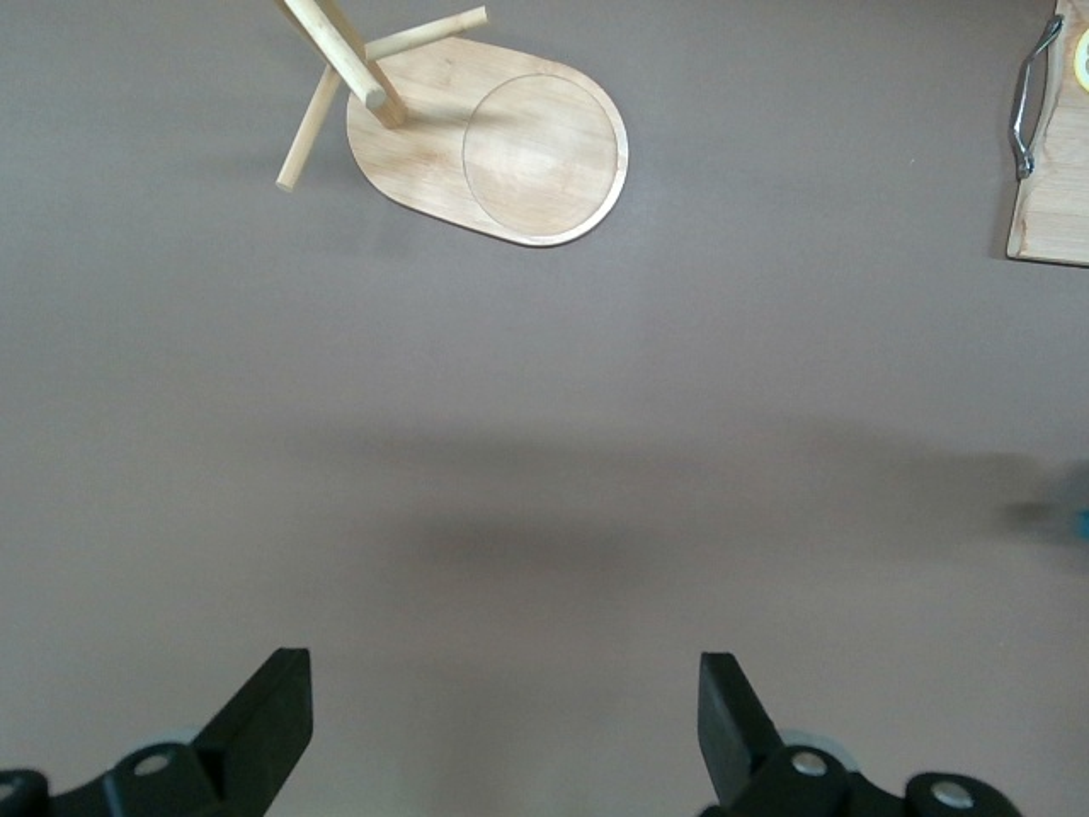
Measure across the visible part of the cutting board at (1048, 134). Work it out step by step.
Real size ≈ 15.8 cm
Edges: (1048, 50), (1048, 261)
Size in the image = 261 − 50 = 211 px
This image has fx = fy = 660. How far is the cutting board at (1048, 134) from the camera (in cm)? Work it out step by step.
Depth = focal length × real size ÷ size in the image = 660 × 15.8 ÷ 211 = 49.4 cm
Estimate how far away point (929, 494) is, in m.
0.566
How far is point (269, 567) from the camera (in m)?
0.571
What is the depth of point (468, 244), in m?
0.525
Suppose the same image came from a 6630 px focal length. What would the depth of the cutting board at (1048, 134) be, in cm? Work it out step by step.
Depth = focal length × real size ÷ size in the image = 6630 × 15.8 ÷ 211 = 496.5 cm
